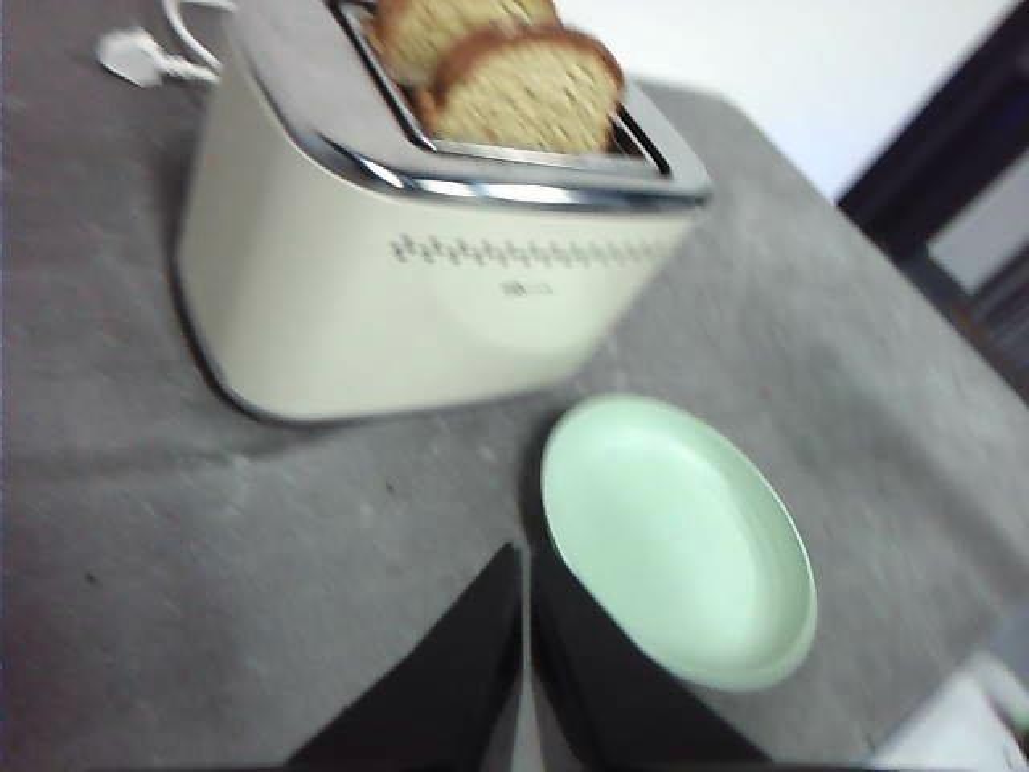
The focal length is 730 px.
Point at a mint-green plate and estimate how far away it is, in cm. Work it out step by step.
Position in the image: (672, 529)
Edges: (569, 412), (794, 668)
Size in the image = √((794 - 569)² + (668 - 412)²) = 341 px
Real size ≈ 20.9 cm
Depth = focal length × real size / size in the image = 730 × 20.9 / 341 = 44.7 cm
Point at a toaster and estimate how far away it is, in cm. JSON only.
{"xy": [373, 266], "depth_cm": 31.2}
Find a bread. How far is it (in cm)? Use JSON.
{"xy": [531, 87], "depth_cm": 33.6}
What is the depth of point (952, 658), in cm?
53.9
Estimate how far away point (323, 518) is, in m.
0.38
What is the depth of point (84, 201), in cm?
44.1
